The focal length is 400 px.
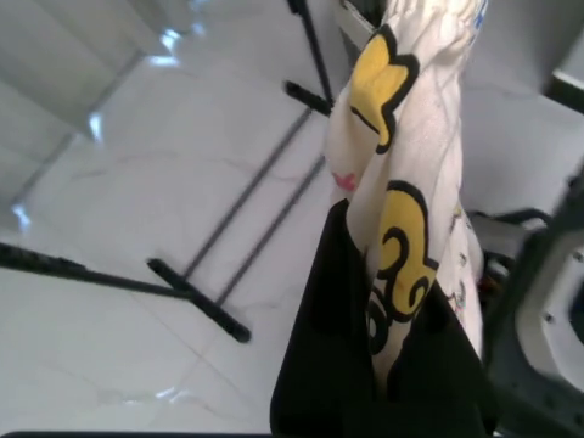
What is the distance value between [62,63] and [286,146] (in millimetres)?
785

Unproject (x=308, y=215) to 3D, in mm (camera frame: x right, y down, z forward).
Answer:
(55, -9, 1207)

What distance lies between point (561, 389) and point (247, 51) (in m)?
1.424

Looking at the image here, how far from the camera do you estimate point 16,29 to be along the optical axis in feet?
3.943

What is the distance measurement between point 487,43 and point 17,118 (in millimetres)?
1536

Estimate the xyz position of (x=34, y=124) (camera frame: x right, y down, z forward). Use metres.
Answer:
(-0.852, -0.315, 1.387)

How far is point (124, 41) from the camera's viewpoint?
147.2cm

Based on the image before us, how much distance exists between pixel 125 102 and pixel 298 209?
0.803 metres

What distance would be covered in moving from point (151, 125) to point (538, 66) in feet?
4.286

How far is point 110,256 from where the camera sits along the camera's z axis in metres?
1.336

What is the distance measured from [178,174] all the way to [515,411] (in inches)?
48.76

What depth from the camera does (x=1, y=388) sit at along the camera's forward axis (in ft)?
4.200

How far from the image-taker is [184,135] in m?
1.408

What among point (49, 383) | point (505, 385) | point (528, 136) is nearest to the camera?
point (505, 385)

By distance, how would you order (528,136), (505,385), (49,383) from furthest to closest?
(49,383) → (528,136) → (505,385)

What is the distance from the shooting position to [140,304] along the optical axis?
4.117 ft

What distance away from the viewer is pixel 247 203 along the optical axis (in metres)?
1.267

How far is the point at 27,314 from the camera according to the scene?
52.75 inches

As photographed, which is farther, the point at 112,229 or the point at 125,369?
the point at 112,229

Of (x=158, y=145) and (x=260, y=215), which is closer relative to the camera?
(x=260, y=215)

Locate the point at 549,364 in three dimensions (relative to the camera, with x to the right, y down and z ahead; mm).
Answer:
(212, 120, 305)

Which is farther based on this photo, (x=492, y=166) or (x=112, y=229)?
(x=112, y=229)

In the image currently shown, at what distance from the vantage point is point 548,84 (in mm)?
1127
